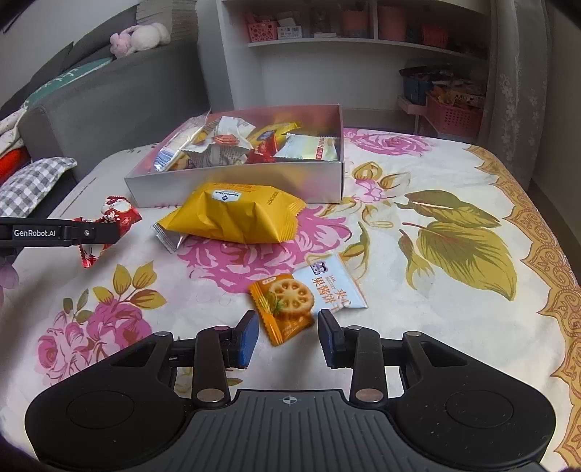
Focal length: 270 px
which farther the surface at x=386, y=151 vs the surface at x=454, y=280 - The surface at x=386, y=151
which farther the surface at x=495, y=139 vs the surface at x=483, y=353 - The surface at x=495, y=139
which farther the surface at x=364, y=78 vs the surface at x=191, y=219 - The surface at x=364, y=78
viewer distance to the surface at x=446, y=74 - 729 mm
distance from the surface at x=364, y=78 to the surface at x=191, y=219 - 1156 mm
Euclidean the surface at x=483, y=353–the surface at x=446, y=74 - 1040 mm
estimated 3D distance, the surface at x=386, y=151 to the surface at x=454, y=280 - 219 mm
